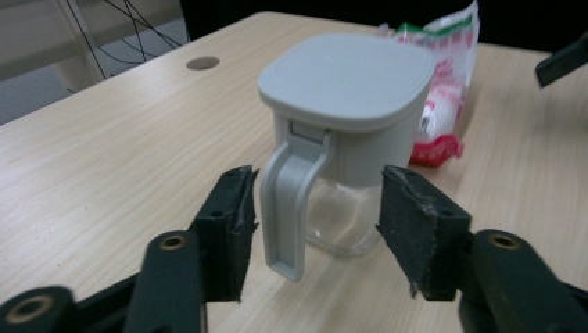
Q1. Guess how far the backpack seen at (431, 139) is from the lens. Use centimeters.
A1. not in the image

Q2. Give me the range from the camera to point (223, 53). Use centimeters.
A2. approximately 46.9 centimeters

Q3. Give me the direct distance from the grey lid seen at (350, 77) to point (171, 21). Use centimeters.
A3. approximately 182.6 centimeters

